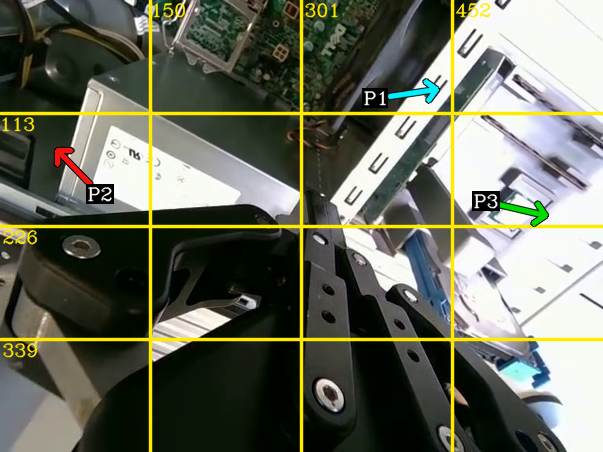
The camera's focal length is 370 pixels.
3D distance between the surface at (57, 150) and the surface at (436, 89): 11 in
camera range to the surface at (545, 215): 15 in
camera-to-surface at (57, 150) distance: 11 in
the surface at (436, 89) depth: 7 in
